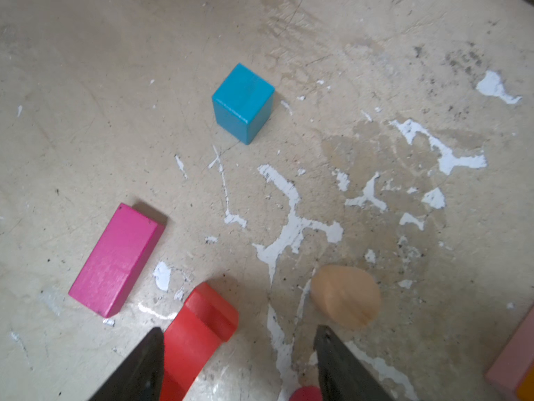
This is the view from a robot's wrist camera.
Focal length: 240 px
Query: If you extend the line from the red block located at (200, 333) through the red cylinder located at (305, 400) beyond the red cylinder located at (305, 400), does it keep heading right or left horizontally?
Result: right
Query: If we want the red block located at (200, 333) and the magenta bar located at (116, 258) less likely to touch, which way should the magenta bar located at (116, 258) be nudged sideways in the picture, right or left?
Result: left
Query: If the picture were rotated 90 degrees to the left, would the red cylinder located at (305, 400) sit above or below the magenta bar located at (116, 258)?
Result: above
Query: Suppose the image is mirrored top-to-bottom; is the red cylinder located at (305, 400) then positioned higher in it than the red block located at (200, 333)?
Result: yes
